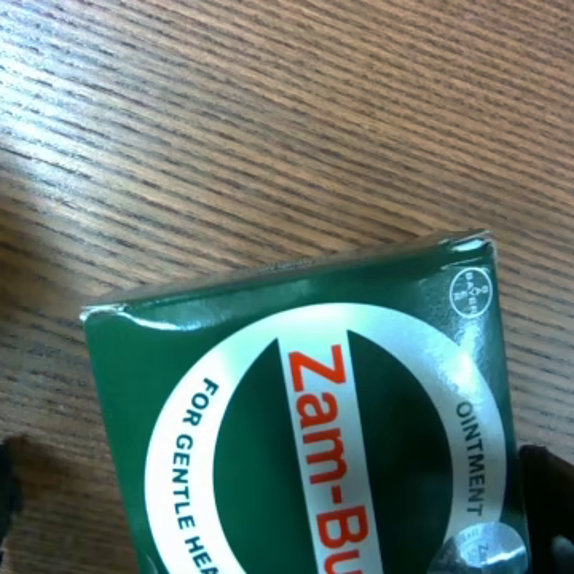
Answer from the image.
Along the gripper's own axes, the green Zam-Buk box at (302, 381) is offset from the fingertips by 0.006 meters right, 0.027 meters up and 0.010 meters back.
